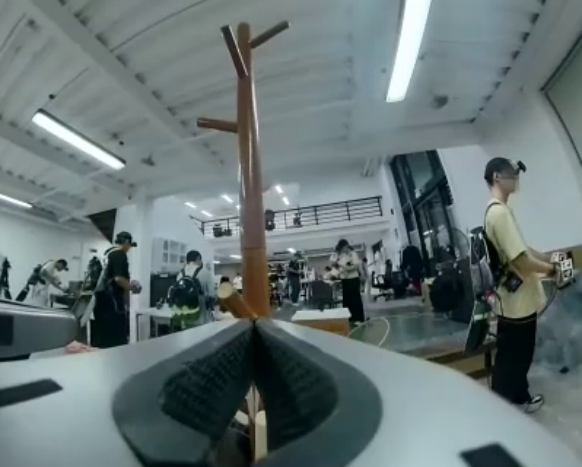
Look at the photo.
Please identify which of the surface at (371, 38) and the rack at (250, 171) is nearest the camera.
rack at (250, 171)
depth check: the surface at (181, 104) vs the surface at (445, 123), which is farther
surface at (445, 123)
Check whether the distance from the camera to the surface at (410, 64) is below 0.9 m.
No.
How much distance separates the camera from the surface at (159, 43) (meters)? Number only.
1.25
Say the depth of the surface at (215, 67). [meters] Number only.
1.66
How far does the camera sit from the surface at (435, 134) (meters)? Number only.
3.03
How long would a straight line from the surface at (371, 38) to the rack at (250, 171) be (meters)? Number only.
2.24
